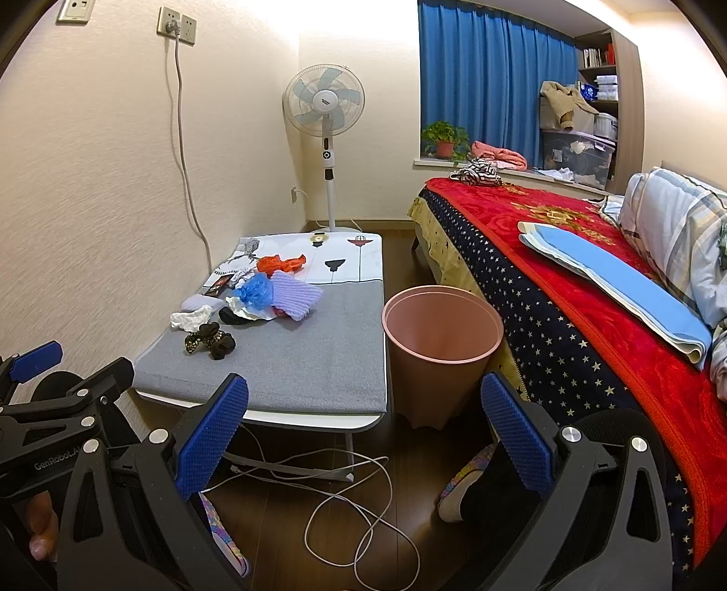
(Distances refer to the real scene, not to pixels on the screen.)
* **dist point (x=381, y=456) to point (x=299, y=407):** 328 millimetres
* **nearest to cam (point (x=283, y=536)|point (x=381, y=456)):** Point (x=283, y=536)
* **point (x=357, y=179) ↔ point (x=397, y=466) distance:** 1691 millimetres
* **depth at point (x=381, y=127):** 1597 millimetres
* **point (x=299, y=407) depth:** 367 millimetres
* **point (x=397, y=466) observed depth:** 567 millimetres
* **lens-to-point (x=466, y=227) distance:** 729 millimetres
